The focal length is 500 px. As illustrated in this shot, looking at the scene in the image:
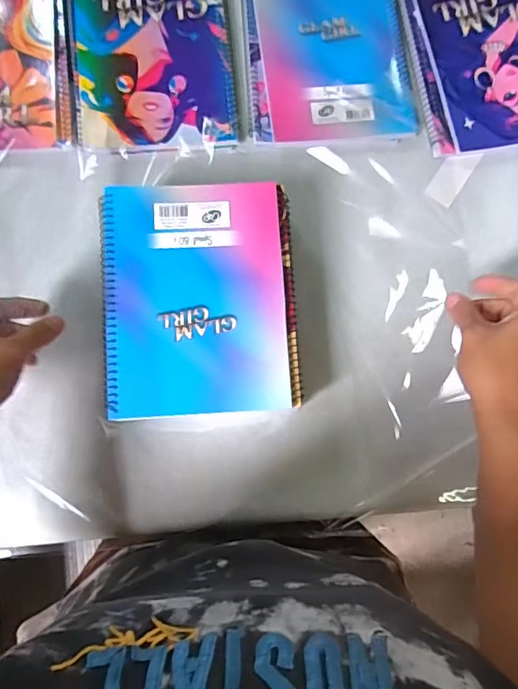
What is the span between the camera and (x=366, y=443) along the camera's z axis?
452 millimetres

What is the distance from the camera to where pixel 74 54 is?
51.2cm

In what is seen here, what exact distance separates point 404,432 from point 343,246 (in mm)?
191

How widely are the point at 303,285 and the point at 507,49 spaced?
0.34m

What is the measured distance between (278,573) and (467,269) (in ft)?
1.13

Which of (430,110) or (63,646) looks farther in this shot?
(430,110)

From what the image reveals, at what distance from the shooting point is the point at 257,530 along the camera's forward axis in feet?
1.63

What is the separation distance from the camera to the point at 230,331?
418 mm

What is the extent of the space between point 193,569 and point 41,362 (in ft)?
0.81

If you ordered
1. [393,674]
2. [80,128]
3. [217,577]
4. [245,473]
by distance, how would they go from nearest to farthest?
1. [393,674]
2. [217,577]
3. [245,473]
4. [80,128]

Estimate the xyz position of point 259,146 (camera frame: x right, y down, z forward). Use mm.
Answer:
(1, -197, 511)

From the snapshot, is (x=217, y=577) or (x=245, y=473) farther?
(x=245, y=473)

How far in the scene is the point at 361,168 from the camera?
512mm

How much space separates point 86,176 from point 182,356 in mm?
217

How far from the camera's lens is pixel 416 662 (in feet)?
0.70

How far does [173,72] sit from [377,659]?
527 millimetres

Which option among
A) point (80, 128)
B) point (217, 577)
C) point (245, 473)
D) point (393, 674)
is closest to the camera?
point (393, 674)

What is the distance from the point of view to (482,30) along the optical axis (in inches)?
21.45

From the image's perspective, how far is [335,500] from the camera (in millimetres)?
437

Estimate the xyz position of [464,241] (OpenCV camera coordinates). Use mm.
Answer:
(205, -102, 501)

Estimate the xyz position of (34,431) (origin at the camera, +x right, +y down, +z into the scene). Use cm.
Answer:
(-19.7, 7.8, 44.9)

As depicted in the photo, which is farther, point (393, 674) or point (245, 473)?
point (245, 473)

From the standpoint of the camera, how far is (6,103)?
1.644 feet
